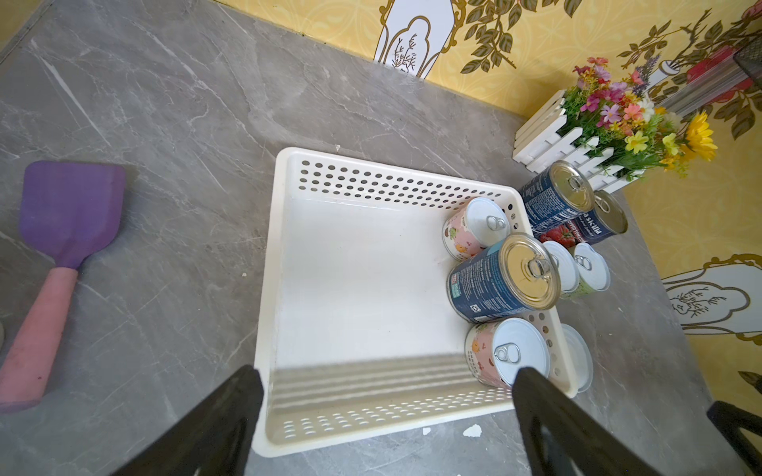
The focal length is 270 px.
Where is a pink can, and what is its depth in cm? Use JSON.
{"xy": [474, 229], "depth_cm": 36.8}
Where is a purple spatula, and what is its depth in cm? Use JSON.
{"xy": [72, 195], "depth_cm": 26.2}
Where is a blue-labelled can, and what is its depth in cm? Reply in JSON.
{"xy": [504, 283], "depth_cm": 29.1}
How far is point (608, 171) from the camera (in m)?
0.512
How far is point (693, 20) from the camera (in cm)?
50.6
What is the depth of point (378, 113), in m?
0.483
